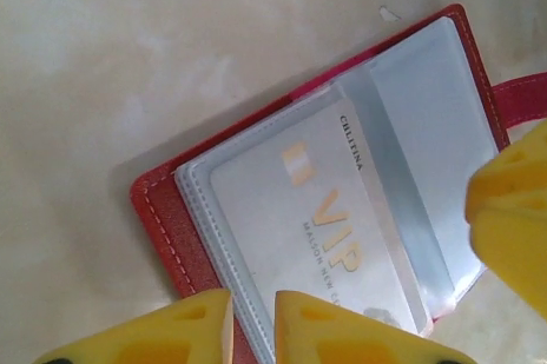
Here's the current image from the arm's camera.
* **gripper advance to level with the credit card seen at 317,211 (inches):** 1.7
* **the credit card seen at 317,211 lateral offset (inches; use signs: + is right):** 0.7
